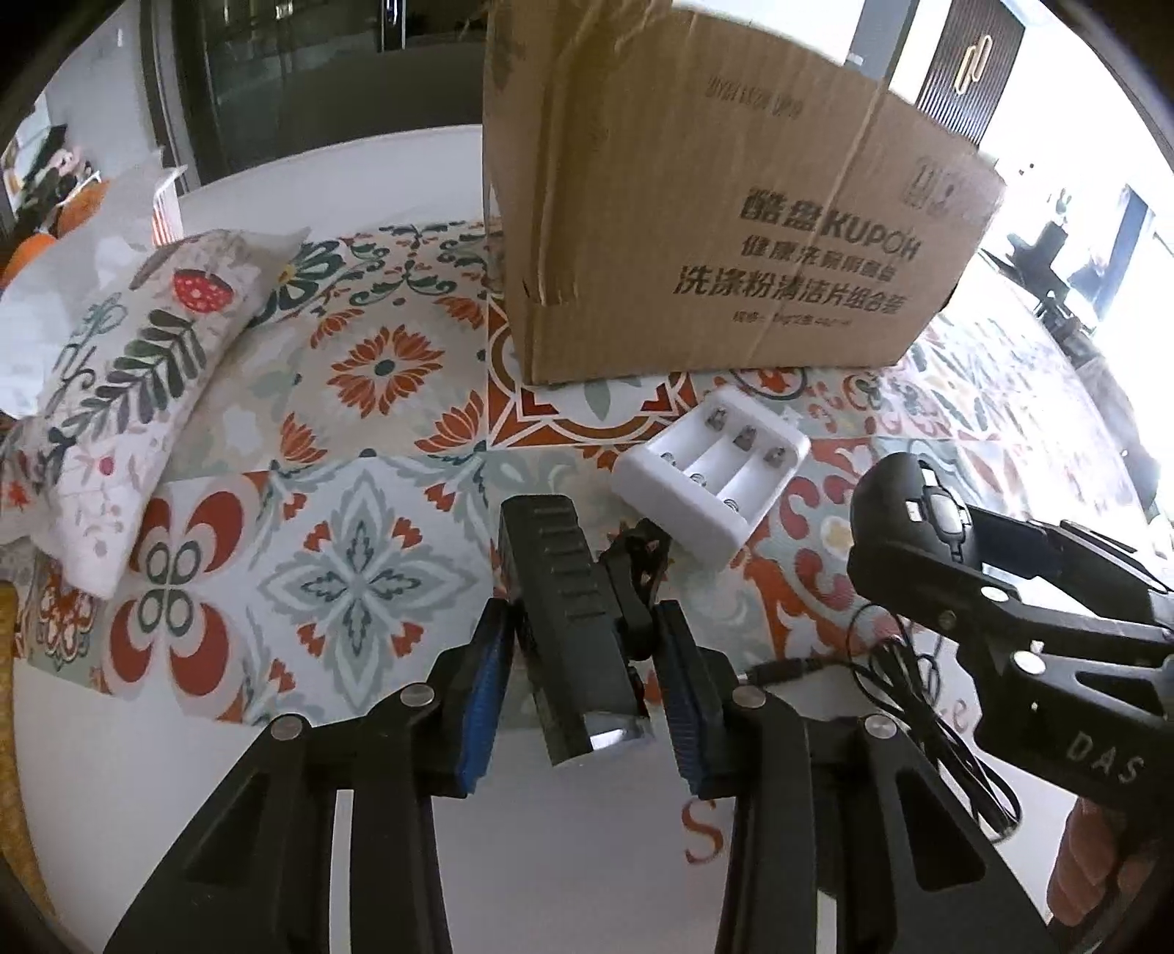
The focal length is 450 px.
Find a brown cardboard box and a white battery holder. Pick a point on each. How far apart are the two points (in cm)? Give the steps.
Brown cardboard box: at (706, 194), depth ~ 11.1 cm
White battery holder: at (711, 475), depth ~ 14.4 cm
Offset across the image ~ 8.5 cm
Depth offset = 14.4 - 11.1 = 3.3 cm
Total distance = sqrt(offset across the image**2 + depth offset**2) = sqrt(8.5**2 + 3.3**2) = 9.1 cm
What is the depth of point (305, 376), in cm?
17.6
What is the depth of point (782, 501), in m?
0.171
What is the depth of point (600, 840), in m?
0.107
